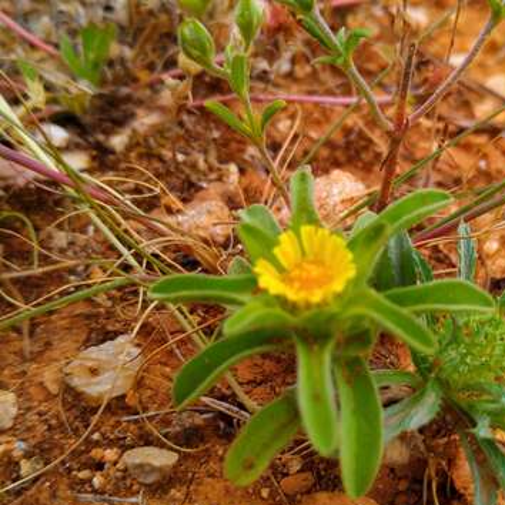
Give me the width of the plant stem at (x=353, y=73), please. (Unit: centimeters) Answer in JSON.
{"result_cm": 0.2}
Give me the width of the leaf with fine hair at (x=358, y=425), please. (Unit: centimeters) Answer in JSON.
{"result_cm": 0.6}
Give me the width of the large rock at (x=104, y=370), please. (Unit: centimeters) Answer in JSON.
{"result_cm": 1.0}
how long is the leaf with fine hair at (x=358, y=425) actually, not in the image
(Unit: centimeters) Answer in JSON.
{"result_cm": 2.0}
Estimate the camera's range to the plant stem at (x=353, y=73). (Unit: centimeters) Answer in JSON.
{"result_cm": 18.1}
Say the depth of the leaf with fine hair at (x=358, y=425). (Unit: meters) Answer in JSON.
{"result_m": 0.150}
